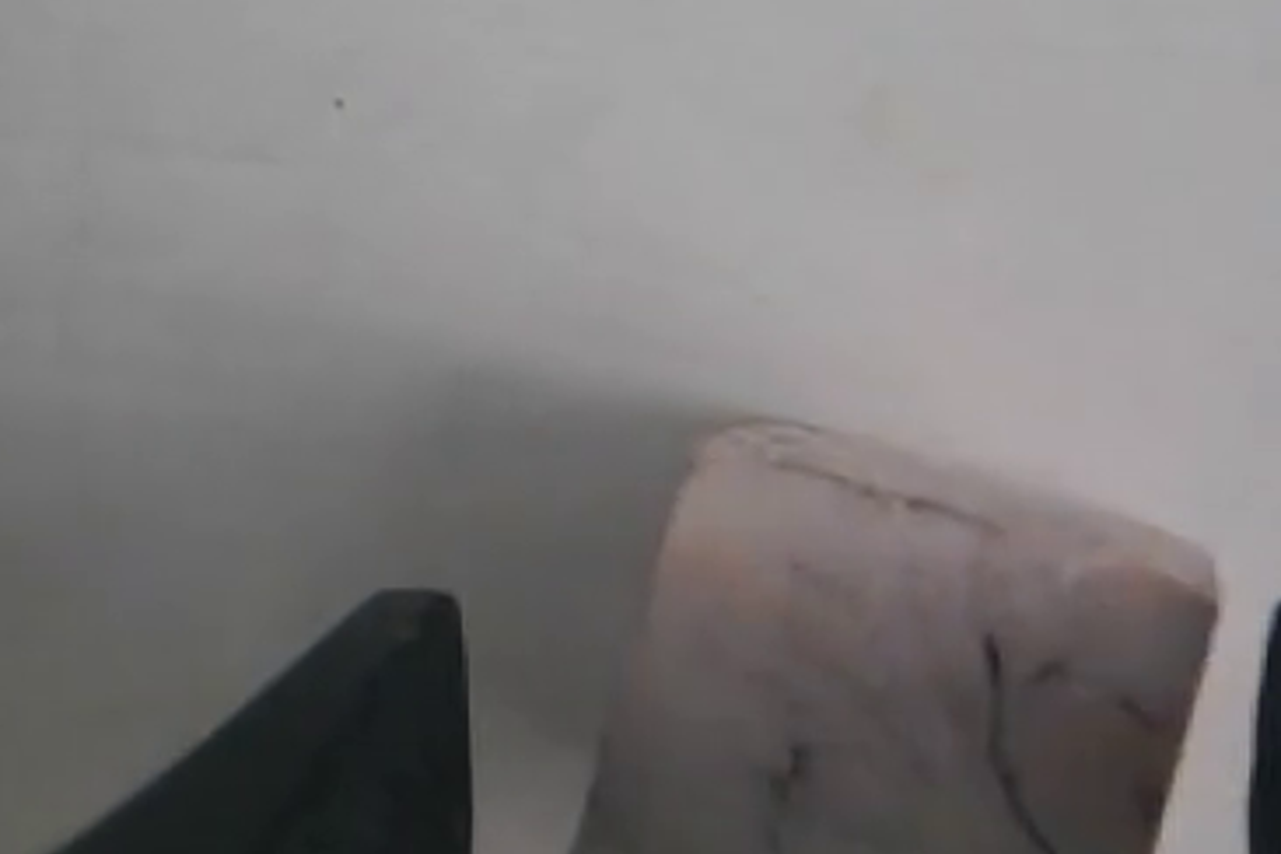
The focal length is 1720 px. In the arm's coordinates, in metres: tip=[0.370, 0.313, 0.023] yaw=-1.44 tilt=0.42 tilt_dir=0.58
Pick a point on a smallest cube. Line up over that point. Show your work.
Smallest cube: pixel (894, 761)
Spot straight below the gripper: (878, 725)
Error right in the picture: about 0.002 m
Error up in the picture: about -0.002 m
Picture right, in the arm's axes = (cos(yaw), sin(yaw)) = (cos(-1.44), sin(-1.44)) = (0.130, -0.991)
Picture up, in the arm's axes = (-sin(yaw), cos(yaw)) = (0.991, 0.130)
Move = error right * picture right + error up * picture up = 0.002 * (0.130, -0.991) + (-0.002) * (0.991, 0.130) = (-0.002, -0.002) m
New position = tip + move = (0.370, 0.313) + (-0.002, -0.002) = (0.368, 0.311) m
Length of the move = sqrt((-0.002)^2 + (-0.002)^2) = 0.003 m
Already lined up (within 0.02 m)? 0.003 < 0.02, so yes
